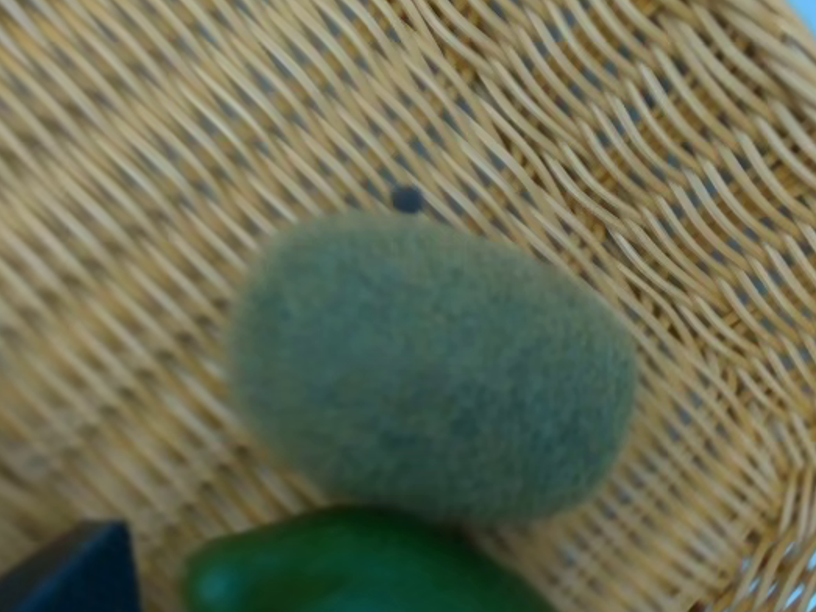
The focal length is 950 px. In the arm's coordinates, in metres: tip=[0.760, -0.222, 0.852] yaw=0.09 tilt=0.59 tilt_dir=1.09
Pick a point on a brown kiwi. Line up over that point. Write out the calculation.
Brown kiwi: at (439, 366)
Where the gripper would land: (392, 522)
Offset right in the image ≈ 0.004 m
Offset up in the image ≈ 0.026 m
Image right, in the arm's axes = (cos(yaw), sin(yaw)) = (cos(0.09), sin(0.09)) = (0.996, 0.090)
Image up, in the arm's axes = (-sin(yaw), cos(yaw)) = (-0.090, 0.996)
Move = offset right · image right + offset up · image up = 0.004 · (0.996, 0.090) + 0.026 · (-0.090, 0.996) = (0.002, 0.026) m
Target = tip + move = (0.760, -0.222) + (0.002, 0.026) = (0.762, -0.196) m
Length of the move = √(0.002² + 0.026²) = 0.026 m
Lined up before the move (within 0.02 m)? 0.026 ≥ 0.02, so no
